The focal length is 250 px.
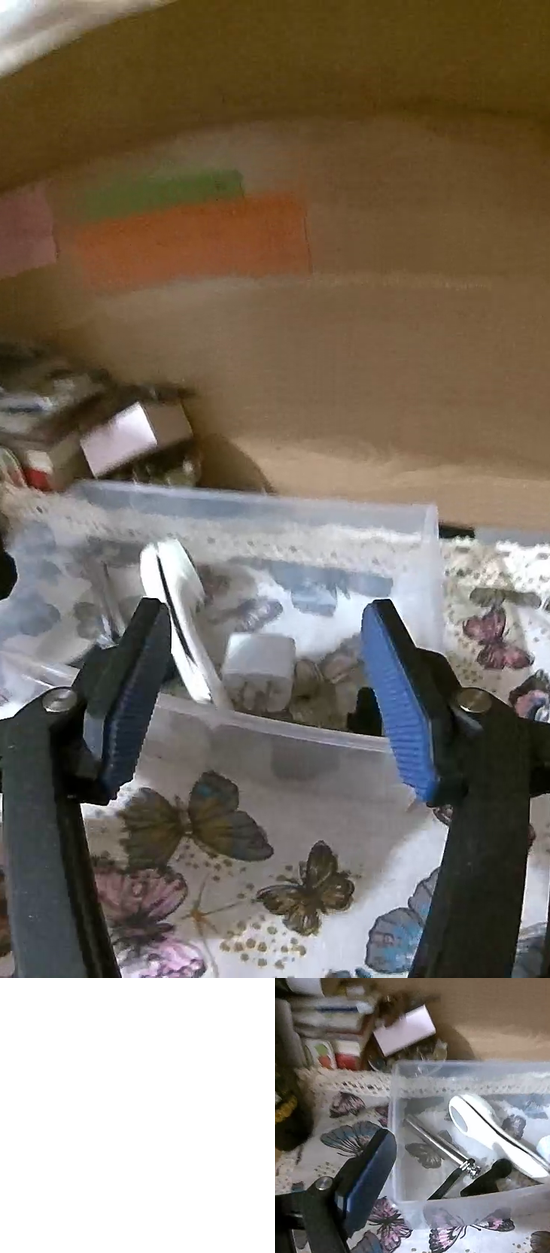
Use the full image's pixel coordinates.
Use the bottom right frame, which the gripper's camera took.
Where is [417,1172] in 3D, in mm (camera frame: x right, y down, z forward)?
(3, 59, 256)

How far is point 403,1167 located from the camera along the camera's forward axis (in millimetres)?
261

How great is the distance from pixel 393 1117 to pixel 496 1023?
24.4 centimetres

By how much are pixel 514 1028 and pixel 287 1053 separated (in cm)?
32.8

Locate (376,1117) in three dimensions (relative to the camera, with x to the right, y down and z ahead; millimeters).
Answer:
(-43, 3, 299)

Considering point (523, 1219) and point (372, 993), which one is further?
point (372, 993)

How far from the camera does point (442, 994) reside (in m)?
0.321

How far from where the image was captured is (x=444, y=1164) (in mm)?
261

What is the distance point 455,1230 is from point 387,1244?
64 millimetres

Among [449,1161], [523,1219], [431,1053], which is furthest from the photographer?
[431,1053]

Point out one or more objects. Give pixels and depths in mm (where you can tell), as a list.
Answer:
- butterfly cloth [482, 1250]: 197 mm
- metal rod [438, 1140]: 277 mm
- clear plastic bin [495, 1067]

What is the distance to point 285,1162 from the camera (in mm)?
264

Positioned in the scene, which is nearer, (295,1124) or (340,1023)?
(340,1023)

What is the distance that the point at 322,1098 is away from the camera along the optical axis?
306mm

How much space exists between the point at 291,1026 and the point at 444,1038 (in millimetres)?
234

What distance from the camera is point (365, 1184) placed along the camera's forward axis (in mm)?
86

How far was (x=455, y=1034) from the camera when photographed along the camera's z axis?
36.6cm

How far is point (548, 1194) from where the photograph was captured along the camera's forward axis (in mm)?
174
